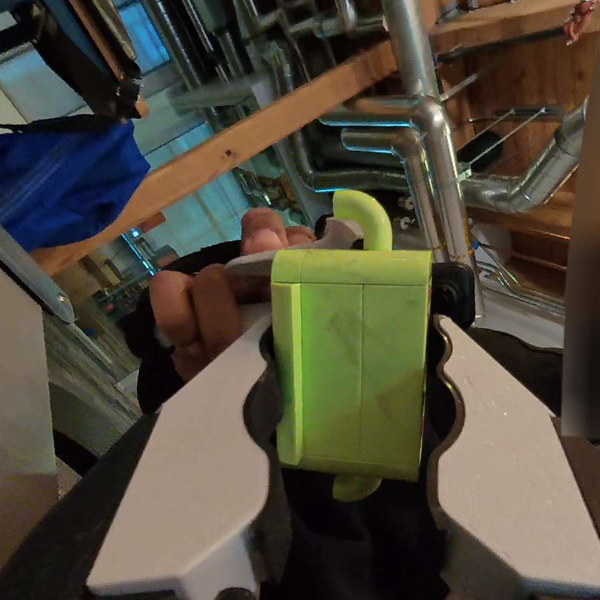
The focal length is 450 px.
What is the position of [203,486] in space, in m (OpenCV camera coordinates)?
(-0.016, 0.032, 0.076)

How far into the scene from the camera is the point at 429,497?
69mm

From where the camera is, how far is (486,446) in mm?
78

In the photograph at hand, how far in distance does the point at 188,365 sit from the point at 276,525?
6.82 inches

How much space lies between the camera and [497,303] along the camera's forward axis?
3400mm

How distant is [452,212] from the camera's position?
2.833 m

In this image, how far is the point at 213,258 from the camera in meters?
0.262

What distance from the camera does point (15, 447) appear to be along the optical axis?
0.215 meters

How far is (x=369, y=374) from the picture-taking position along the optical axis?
0.378ft

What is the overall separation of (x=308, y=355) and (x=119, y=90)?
5.233ft

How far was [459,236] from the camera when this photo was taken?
2906 mm

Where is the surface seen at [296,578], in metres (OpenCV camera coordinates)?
(-0.002, 0.137, 0.204)

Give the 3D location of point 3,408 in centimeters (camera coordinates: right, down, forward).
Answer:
(-14.4, 5.6, 23.6)

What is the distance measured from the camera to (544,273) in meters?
3.525
